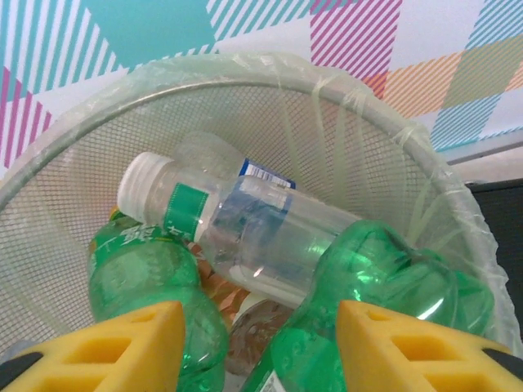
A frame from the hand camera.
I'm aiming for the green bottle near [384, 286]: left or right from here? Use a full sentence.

To reach the green bottle near [384, 286], the hand has to go right.

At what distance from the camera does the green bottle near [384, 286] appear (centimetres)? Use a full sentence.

Seen from the camera, the green bottle near [384, 286] lies at a depth of 11.3 cm.

